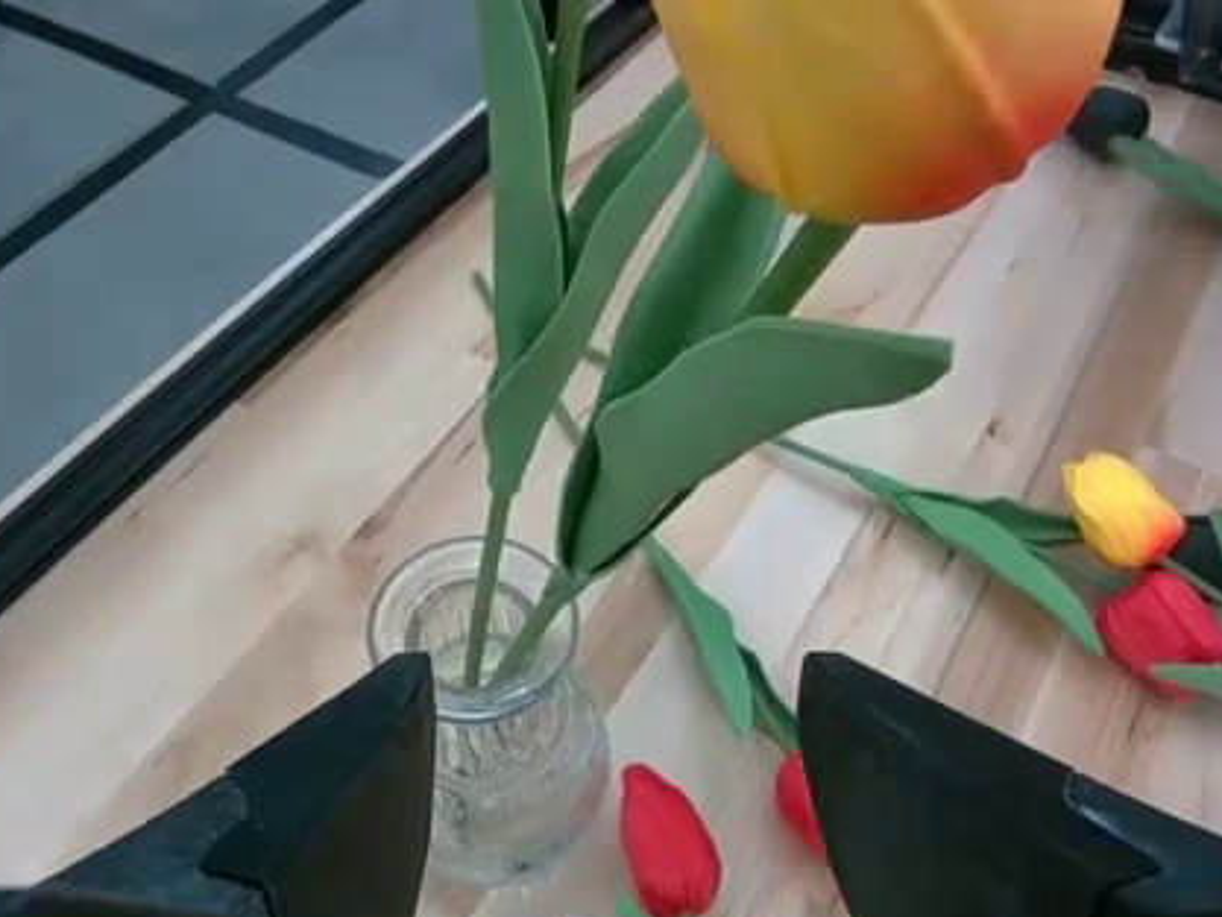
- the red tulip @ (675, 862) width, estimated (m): 0.026
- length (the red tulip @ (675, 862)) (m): 0.049
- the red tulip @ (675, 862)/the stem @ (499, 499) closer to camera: stem
